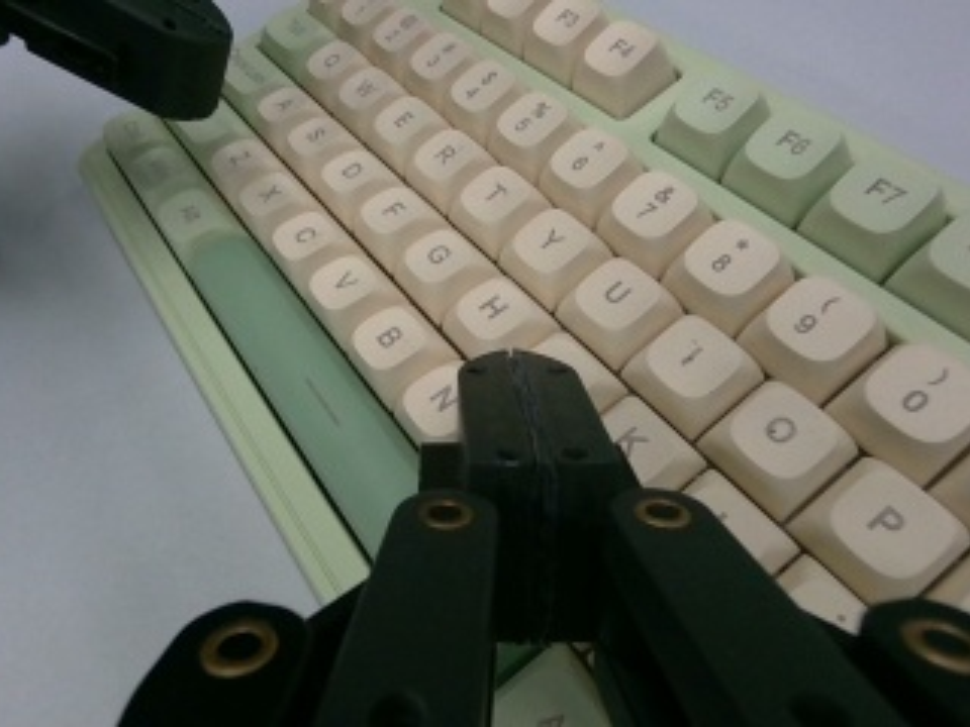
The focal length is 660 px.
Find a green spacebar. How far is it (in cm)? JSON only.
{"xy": [359, 449], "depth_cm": 12.2}
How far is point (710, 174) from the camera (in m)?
0.138
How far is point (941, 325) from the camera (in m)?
0.112
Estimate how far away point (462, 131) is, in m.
0.164
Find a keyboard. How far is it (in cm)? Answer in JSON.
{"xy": [480, 174], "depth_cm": 14.9}
